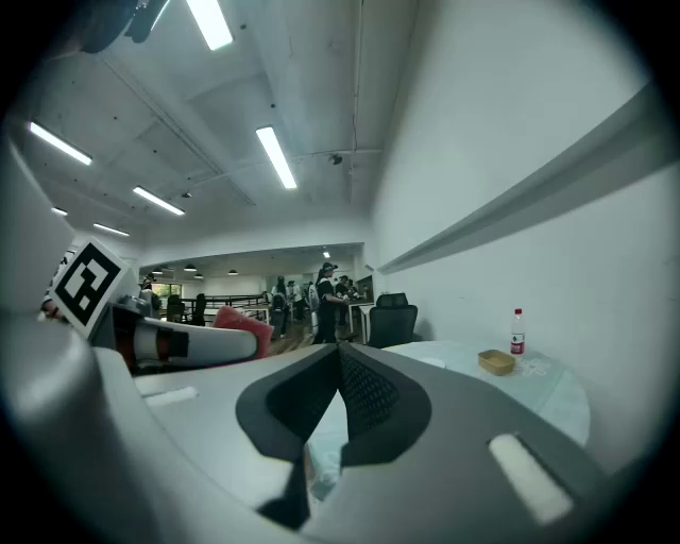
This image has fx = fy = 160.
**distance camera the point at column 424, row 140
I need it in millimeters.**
1042

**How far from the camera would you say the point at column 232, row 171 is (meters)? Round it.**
2.28

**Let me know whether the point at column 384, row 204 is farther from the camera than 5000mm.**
nope

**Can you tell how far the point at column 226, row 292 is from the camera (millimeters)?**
4573

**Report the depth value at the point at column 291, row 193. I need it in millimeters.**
3403

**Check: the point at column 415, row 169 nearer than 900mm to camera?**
nope

